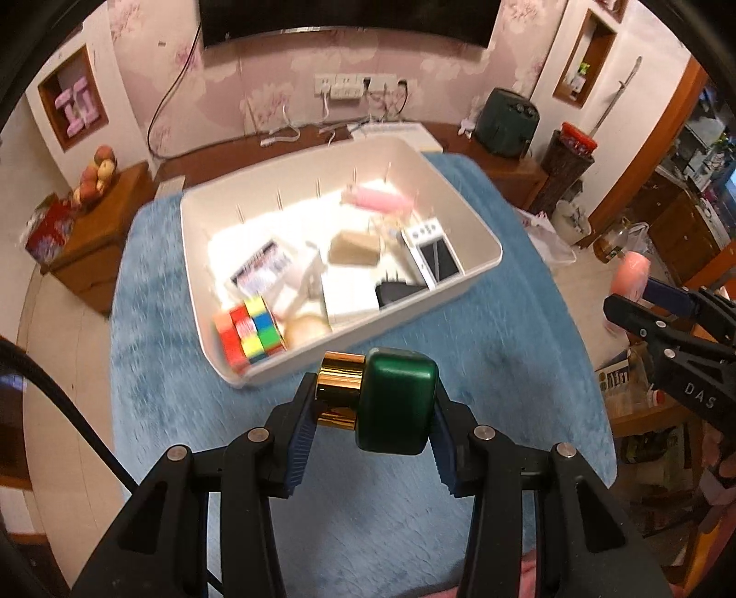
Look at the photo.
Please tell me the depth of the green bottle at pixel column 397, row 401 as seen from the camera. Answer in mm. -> Depth: 95mm.
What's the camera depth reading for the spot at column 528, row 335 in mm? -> Looks like 330mm.
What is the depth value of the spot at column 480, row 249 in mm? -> Close to 308mm.
